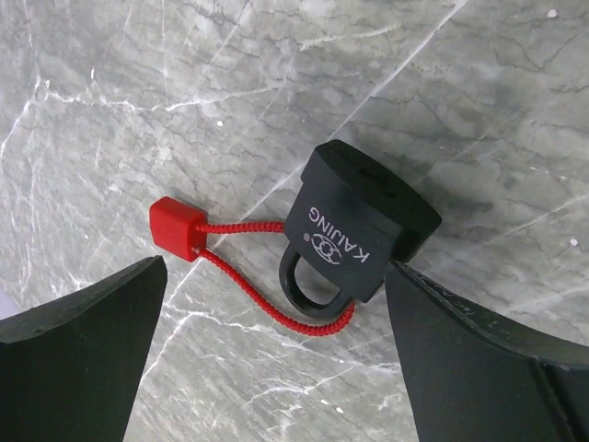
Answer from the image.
The Euclidean distance from the gripper fingertips to the small black padlock is 3.9 cm.
